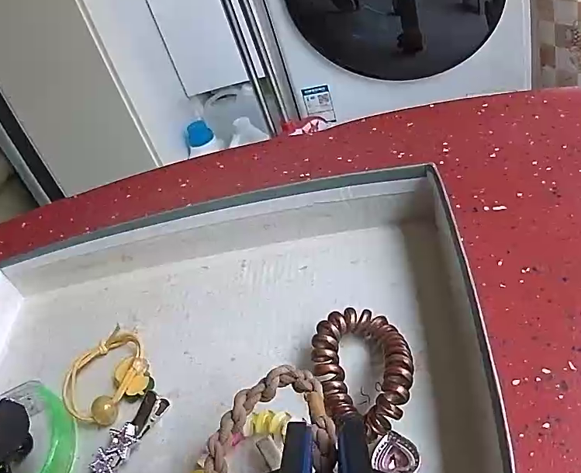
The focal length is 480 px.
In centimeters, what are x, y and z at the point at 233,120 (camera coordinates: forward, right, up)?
(117.0, -14.2, 29.2)

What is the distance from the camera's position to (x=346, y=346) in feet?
0.662

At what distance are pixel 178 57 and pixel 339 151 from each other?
0.949m

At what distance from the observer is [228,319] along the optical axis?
234mm

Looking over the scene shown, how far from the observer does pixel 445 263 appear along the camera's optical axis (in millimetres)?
214

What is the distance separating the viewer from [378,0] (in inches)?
38.03

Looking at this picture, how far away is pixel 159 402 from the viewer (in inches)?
8.00

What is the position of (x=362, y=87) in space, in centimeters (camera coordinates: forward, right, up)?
(112.3, 17.0, 36.9)

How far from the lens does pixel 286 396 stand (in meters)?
0.193

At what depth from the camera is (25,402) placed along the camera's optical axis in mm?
213

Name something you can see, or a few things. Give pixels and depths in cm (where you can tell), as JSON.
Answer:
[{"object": "brown braided band", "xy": [217, 448]}, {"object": "brown coil tie", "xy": [363, 339]}, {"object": "yellow flower hair tie", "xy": [101, 378]}, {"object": "star clip", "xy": [116, 456], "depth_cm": 18.7}, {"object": "pink-and-yellow spiral tie", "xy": [268, 421]}, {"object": "green bangle", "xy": [62, 440]}]

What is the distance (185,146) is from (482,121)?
942 mm

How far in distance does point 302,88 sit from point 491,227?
976 millimetres

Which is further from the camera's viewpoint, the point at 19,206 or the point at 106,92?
the point at 19,206

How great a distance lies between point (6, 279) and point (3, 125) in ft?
2.605

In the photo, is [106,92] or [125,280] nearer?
[125,280]

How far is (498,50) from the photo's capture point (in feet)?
3.326

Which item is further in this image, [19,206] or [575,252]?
[19,206]
